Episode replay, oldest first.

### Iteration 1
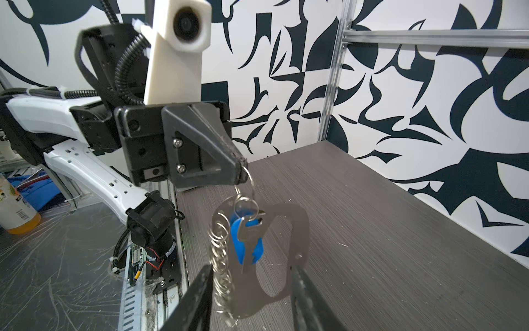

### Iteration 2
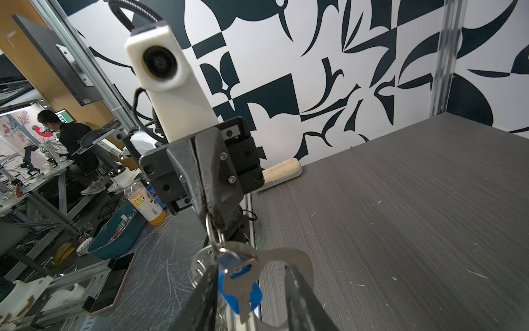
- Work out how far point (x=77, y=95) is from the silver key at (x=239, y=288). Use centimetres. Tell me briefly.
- roughly 70.0 centimetres
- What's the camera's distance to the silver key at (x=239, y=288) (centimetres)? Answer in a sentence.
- The depth is 10.9 centimetres.
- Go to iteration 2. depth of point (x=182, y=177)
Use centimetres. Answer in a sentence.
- It's roughly 12.7 centimetres from the lens.
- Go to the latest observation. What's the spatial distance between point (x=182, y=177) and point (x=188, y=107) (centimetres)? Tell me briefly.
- Straight line: 6.4 centimetres.
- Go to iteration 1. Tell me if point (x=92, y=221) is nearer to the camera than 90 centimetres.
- Yes
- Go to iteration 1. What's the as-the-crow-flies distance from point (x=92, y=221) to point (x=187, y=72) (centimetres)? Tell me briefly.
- Straight line: 59.7 centimetres.
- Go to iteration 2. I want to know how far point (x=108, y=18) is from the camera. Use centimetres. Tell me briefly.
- 50.2 centimetres.
